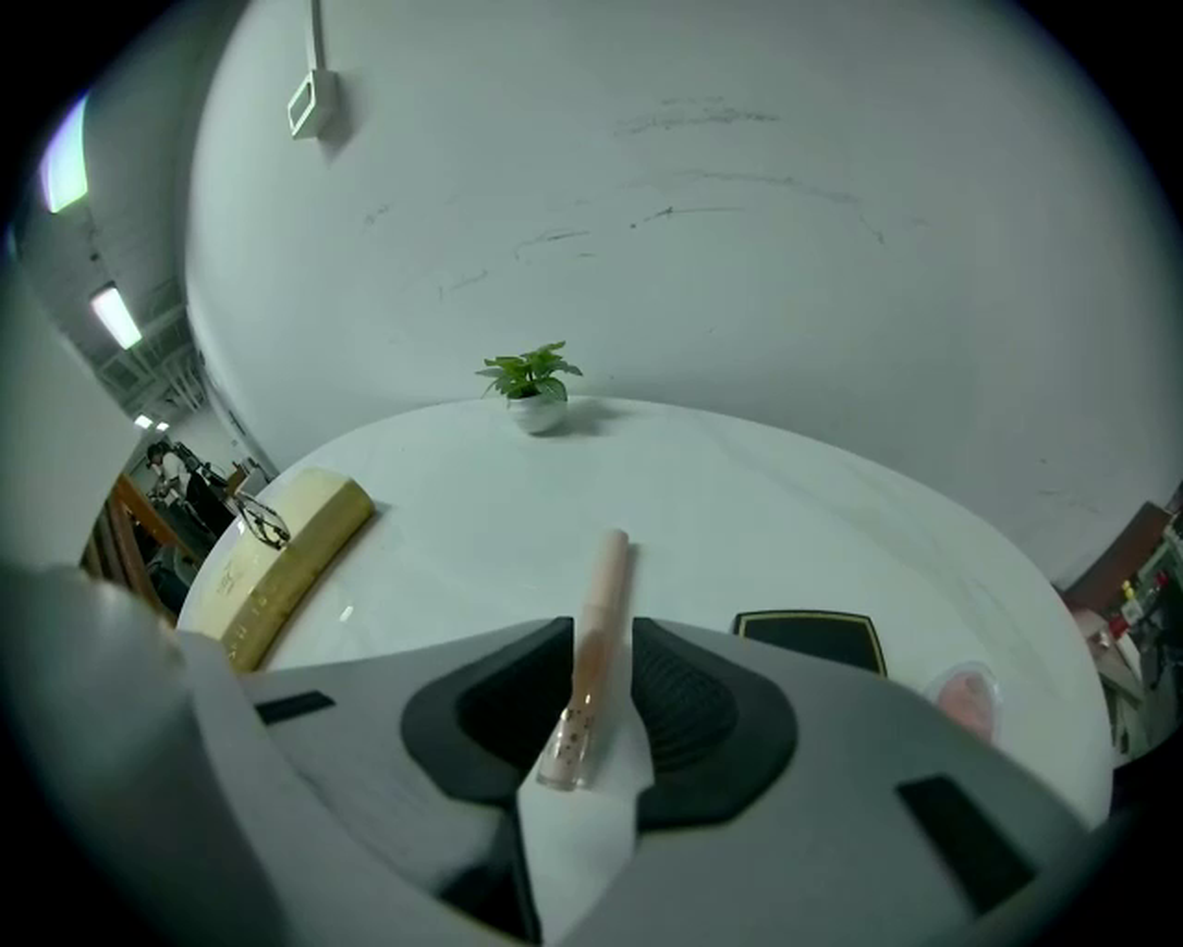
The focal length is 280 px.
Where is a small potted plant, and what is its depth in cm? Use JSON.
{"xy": [536, 396], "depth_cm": 25.2}
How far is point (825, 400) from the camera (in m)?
0.240
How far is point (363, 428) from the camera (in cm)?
48.3
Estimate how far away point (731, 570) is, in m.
0.138
